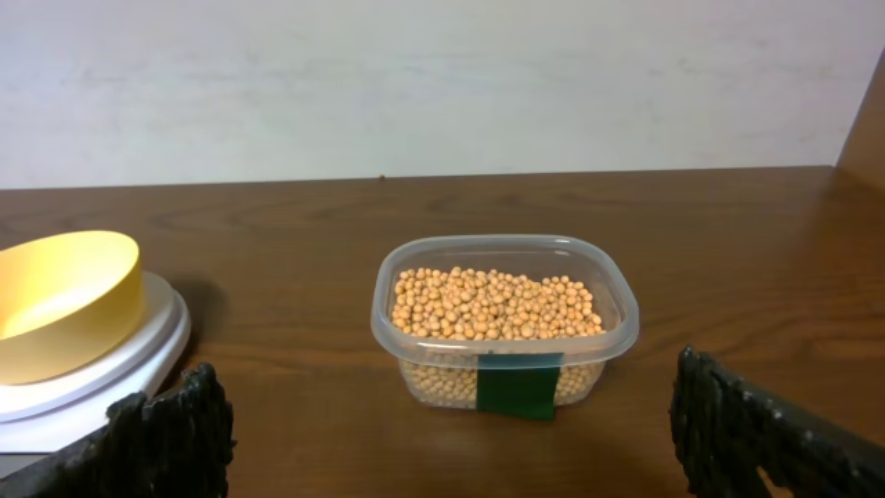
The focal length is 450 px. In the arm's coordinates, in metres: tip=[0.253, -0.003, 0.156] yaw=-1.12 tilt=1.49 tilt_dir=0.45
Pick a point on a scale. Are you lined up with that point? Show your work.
Scale: pixel (53, 408)
Spot straight below the gripper: below the image
Gap right in the image ≈ -0.238 m
Gap up in the image ≈ 0.121 m
Image right, in the arm's axes = (cos(yaw), sin(yaw)) = (cos(-1.12), sin(-1.12)) = (0.436, -0.900)
Image up, in the arm's axes = (-sin(yaw), cos(yaw)) = (0.900, 0.436)
Move = gap right * image right + gap up * image up = -0.238 * (0.436, -0.900) + 0.121 * (0.900, 0.436) = (0.005, 0.267) m
Goal = tip + move = (0.253, -0.003) + (0.005, 0.267) = (0.258, 0.264) m
Length of the move = sqrt(0.005^2 + 0.267^2) = 0.267 m
Lined up (within 0.02 m)? 0.267 >= 0.02, so no
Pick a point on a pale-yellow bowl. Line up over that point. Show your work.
Pale-yellow bowl: pixel (72, 292)
Spot straight below the gripper: below the image
Gap right in the image ≈ -0.275 m
Gap up in the image ≈ 0.204 m
Image right, in the arm's axes = (cos(yaw), sin(yaw)) = (cos(-1.12), sin(-1.12)) = (0.436, -0.900)
Image up, in the arm's axes = (-sin(yaw), cos(yaw)) = (0.900, 0.436)
Move = gap right * image right + gap up * image up = -0.275 * (0.436, -0.900) + 0.204 * (0.900, 0.436) = (0.064, 0.336) m
Goal = tip + move = (0.253, -0.003) + (0.064, 0.336) = (0.317, 0.333) m
Length of the move = sqrt(0.064^2 + 0.336^2) = 0.342 m
Lined up already (within 0.02 m)? 0.342 >= 0.02, so no
